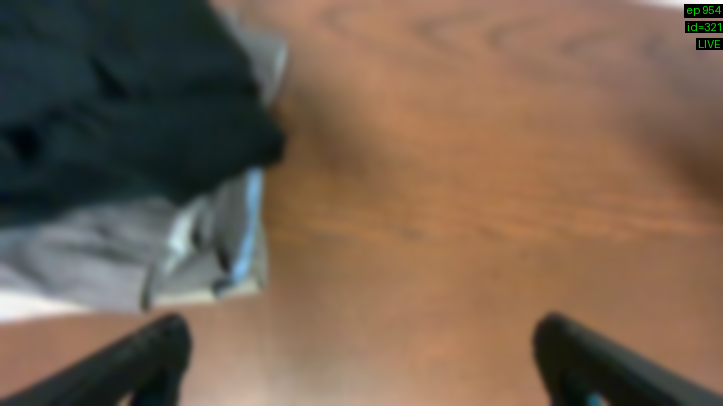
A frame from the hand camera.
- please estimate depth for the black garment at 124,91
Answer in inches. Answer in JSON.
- {"result_in": 7.8}
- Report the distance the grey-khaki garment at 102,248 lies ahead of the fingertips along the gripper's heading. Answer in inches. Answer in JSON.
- {"result_in": 4.8}
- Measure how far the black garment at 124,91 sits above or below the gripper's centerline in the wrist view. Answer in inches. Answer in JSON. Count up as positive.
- {"up_in": 1.6}
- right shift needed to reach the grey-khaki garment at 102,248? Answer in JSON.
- {"result": false}
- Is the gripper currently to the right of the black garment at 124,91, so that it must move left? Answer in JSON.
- {"result": true}
